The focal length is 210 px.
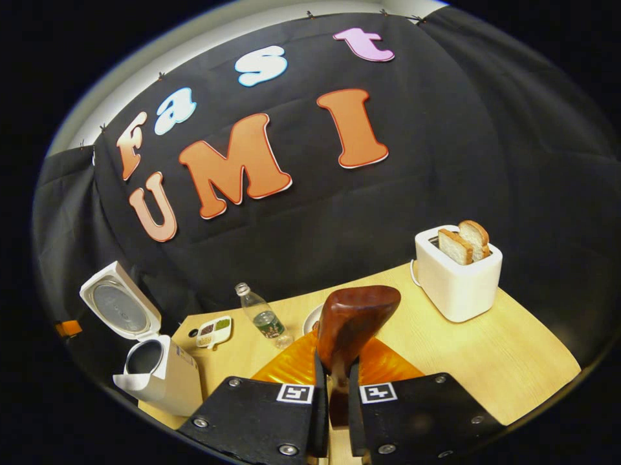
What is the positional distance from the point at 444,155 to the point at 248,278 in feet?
2.99

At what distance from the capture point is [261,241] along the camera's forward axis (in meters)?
0.72

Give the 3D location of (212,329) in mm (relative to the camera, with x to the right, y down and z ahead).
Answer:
(-377, 400, 631)

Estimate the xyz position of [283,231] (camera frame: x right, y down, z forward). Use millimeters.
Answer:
(-94, -4, 706)

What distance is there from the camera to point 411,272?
1.830 feet

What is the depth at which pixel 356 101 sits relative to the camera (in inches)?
21.20

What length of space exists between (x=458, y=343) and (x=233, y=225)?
2.494 feet

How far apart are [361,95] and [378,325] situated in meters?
0.74

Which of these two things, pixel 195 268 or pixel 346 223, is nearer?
pixel 346 223

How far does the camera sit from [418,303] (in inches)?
17.03

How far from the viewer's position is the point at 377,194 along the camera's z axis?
64.2 cm

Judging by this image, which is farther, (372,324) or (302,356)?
(302,356)

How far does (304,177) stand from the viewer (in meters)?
0.64

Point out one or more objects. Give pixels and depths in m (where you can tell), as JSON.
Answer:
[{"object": "wooden spoon", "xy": [352, 323], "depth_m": 0.069}, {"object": "worktop", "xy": [501, 349]}]

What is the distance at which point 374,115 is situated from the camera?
55.3 cm

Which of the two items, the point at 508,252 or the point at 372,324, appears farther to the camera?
the point at 508,252

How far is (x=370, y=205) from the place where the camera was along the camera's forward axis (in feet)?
2.15

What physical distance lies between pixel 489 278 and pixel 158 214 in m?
1.10
